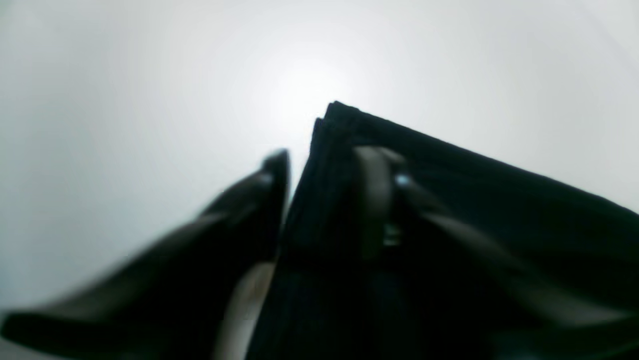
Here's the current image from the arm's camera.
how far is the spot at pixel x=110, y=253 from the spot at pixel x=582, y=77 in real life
325 mm

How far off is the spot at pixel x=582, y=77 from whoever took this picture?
192 mm

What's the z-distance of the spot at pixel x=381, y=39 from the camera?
181 mm

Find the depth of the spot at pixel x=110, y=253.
144 mm

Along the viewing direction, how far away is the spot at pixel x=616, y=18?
203 mm

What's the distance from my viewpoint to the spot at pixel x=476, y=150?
168 mm

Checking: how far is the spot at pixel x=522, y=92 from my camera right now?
185 mm

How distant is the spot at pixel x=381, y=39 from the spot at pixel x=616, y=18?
192 mm

